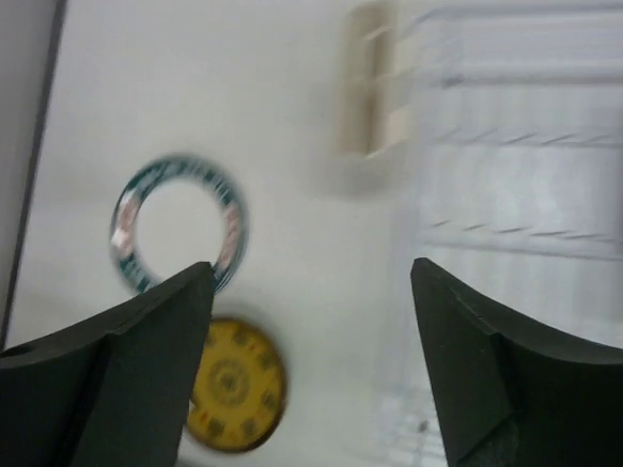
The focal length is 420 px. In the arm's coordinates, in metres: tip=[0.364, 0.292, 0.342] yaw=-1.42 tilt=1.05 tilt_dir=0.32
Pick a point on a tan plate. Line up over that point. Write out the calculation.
Tan plate: at (240, 384)
Where the gripper would land: (406, 273)
Gap right in the picture ≈ -0.186 m
Gap up in the picture ≈ -0.120 m
Picture right, in the arm's axes = (cos(yaw), sin(yaw)) = (cos(-1.42), sin(-1.42)) = (0.150, -0.989)
Picture up, in the arm's axes = (-sin(yaw), cos(yaw)) = (0.989, 0.150)
Move = gap right × picture right + gap up × picture up = -0.186 × (0.150, -0.989) + (-0.120) × (0.989, 0.150) = (-0.147, 0.166) m
Target = tip + move = (0.364, 0.292) + (-0.147, 0.166) = (0.217, 0.458) m
Length of the move = √((-0.147)² + 0.166²) = 0.222 m
Lined up already (within 0.02 m)? 0.222 ≥ 0.02, so no
